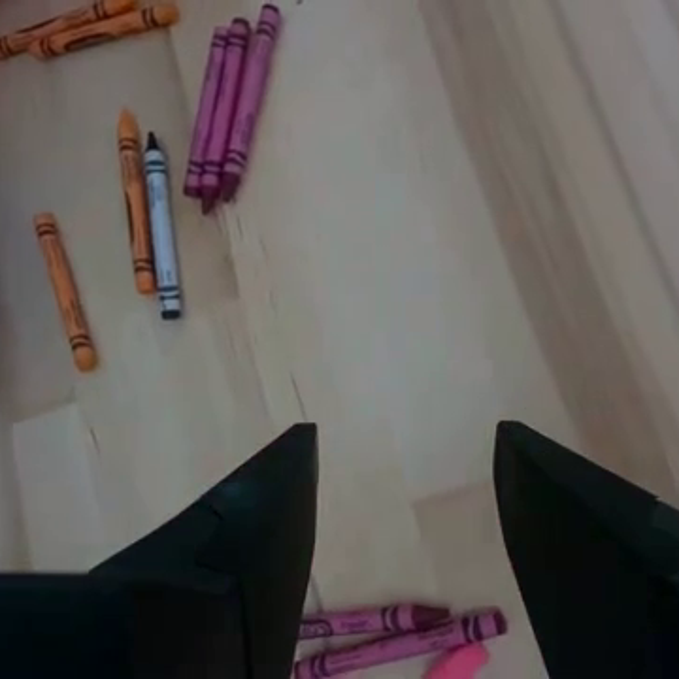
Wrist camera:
[request] Rotating the image by a full turn, which half holds the magenta crayon at 461,632, right or left? Format: JSON
[reply] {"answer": "right"}
[request] If you swept your gaze across the photo from one side edge to the other, which edge, left or right, should you start from to reach the magenta crayon at 461,632 as late as possible? Format: JSON
[reply] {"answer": "left"}
[request] Is 'go left' good advice for getting the gripper to the pink crayon at 259,59, judging by the camera view? Format: JSON
[reply] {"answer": "yes"}
